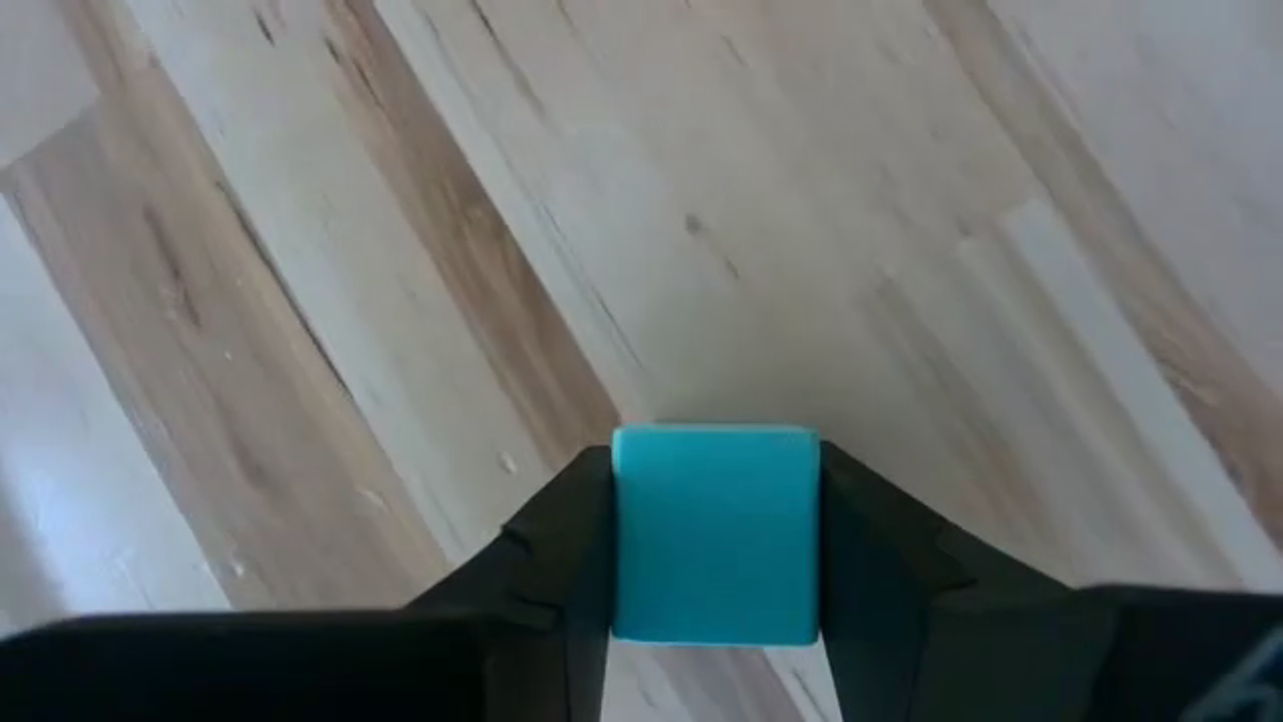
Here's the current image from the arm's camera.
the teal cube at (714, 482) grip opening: 2.8 cm
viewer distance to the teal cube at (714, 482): 9.2 cm
